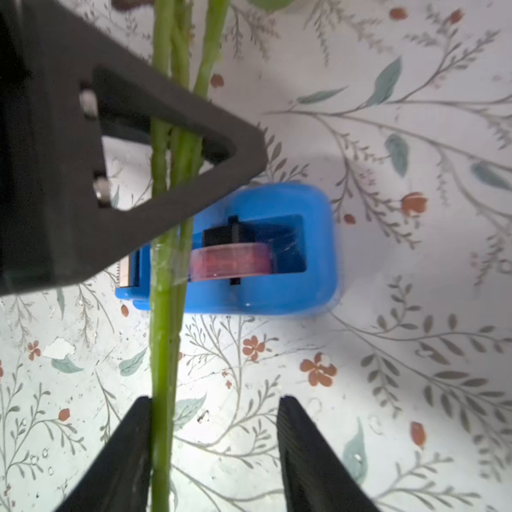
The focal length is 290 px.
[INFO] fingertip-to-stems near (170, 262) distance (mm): 50
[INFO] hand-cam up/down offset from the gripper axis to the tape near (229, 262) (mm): 31 up
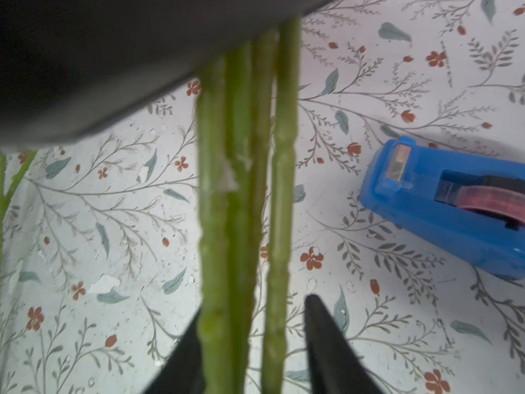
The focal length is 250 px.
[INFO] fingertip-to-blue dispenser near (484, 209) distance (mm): 137
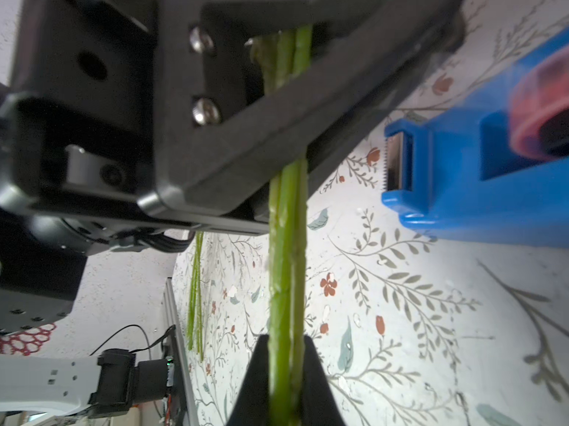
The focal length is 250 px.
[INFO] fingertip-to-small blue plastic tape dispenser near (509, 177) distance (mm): 95
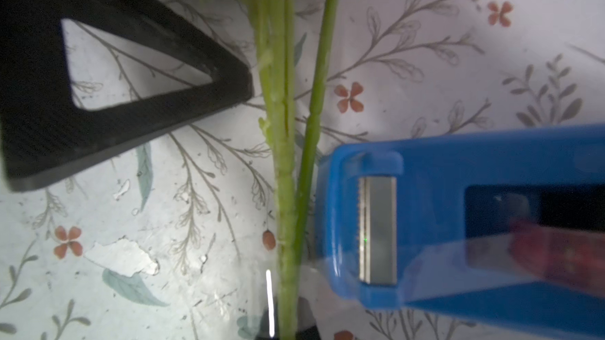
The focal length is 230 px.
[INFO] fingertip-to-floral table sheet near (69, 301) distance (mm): 99
